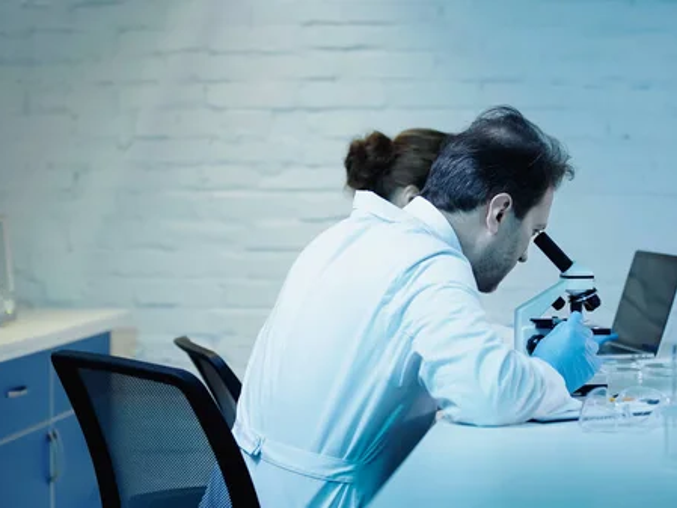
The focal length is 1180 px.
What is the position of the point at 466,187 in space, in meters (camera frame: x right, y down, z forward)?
(0.24, -0.12, 2.21)

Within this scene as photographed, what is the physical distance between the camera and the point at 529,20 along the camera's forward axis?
394 centimetres

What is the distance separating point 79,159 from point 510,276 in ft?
5.13

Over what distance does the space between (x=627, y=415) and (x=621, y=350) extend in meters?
1.16

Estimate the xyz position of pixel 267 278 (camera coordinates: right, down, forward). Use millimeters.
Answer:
(-247, 84, 4087)

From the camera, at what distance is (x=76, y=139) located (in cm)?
415

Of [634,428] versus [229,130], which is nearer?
[634,428]

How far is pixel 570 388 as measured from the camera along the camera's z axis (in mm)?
2372

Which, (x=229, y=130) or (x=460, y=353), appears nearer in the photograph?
(x=460, y=353)

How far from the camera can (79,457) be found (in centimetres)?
368

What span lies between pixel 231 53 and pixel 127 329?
1034mm

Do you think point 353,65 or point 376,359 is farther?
point 353,65

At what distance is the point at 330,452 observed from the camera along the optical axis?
198 centimetres

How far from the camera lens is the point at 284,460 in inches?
79.4

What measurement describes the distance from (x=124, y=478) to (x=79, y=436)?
1.77m

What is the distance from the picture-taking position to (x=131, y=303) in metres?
4.15

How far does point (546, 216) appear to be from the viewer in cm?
234

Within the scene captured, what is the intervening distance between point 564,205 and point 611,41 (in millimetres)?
567

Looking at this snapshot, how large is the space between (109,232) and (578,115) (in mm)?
1669

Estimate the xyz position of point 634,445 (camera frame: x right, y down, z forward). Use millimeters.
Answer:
(471, 305, 1883)

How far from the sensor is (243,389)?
221cm
